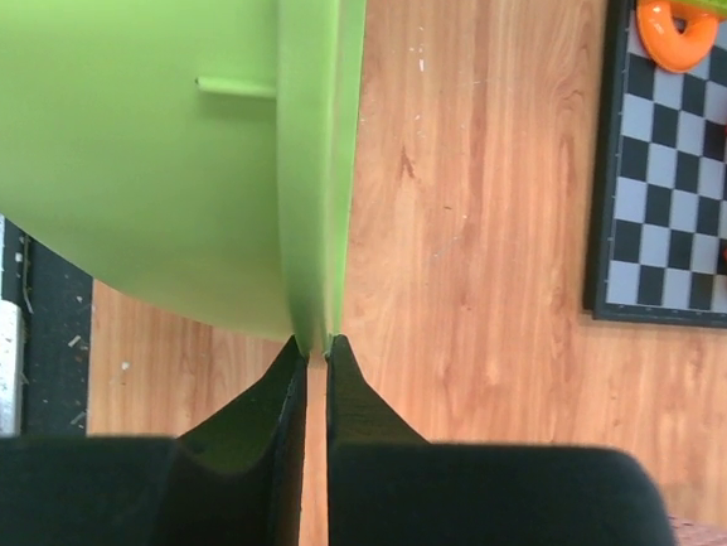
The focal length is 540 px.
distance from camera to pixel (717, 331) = 567 millimeters
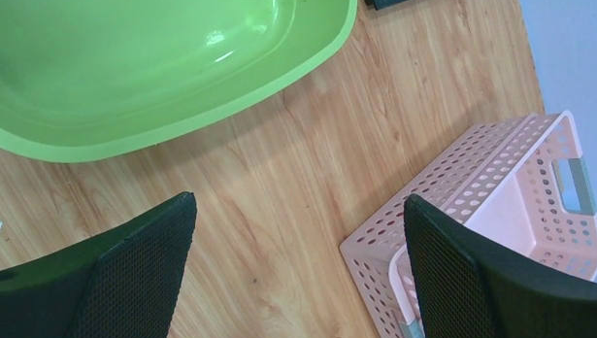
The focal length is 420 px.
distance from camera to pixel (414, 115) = 480 millimeters
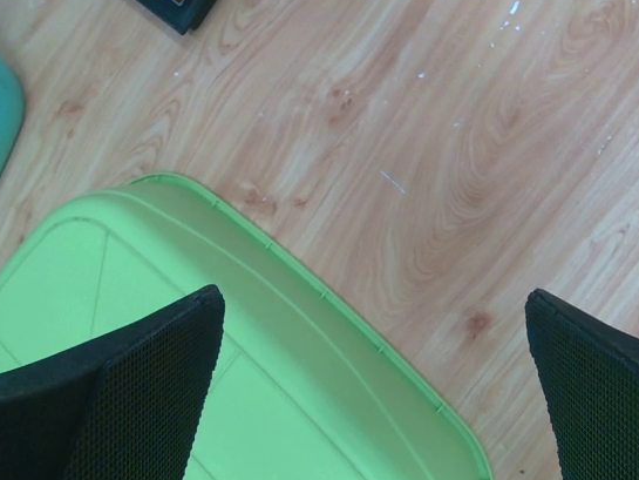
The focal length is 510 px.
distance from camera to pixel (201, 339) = 136 millimeters
